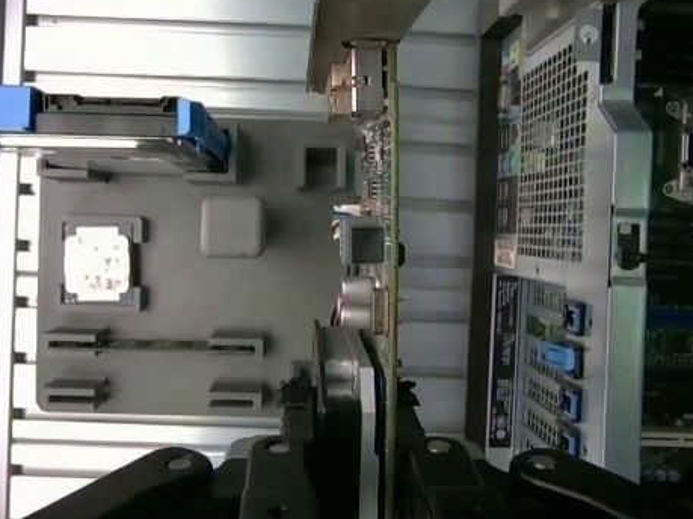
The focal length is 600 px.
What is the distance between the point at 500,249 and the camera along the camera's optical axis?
1.319 ft

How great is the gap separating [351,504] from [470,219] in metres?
0.32

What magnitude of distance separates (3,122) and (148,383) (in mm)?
219

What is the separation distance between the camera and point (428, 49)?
1.363 feet

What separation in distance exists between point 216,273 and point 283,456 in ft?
1.03

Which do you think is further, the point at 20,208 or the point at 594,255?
the point at 20,208

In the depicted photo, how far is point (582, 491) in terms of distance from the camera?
9.9 centimetres

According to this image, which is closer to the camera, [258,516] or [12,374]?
[258,516]

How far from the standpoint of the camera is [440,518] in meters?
0.09

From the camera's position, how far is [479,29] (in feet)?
1.36

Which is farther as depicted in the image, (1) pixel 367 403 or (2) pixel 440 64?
(2) pixel 440 64

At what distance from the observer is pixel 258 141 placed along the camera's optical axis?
0.41 m

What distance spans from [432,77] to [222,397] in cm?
26.3

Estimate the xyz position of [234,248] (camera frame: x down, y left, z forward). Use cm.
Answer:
(-0.5, 5.2, 27.2)

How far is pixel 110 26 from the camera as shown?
0.40 metres

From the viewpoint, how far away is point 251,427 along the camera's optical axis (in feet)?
1.39

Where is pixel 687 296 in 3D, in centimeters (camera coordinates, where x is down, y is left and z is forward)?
(2.5, -23.4, 42.1)
